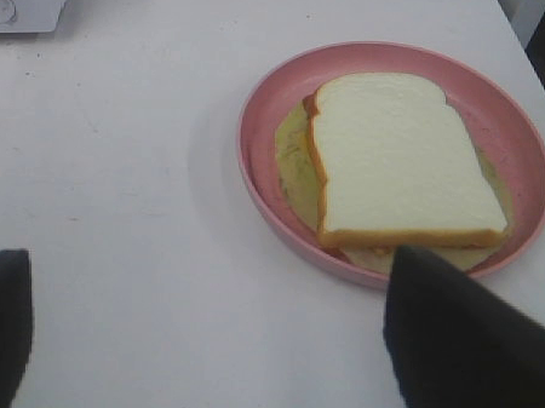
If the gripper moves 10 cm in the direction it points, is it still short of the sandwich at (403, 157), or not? Yep
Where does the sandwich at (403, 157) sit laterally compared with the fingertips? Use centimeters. Right by 13.0 cm
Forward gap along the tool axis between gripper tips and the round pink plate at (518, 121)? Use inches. Around 12.0 in
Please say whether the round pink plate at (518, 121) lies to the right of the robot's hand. Yep
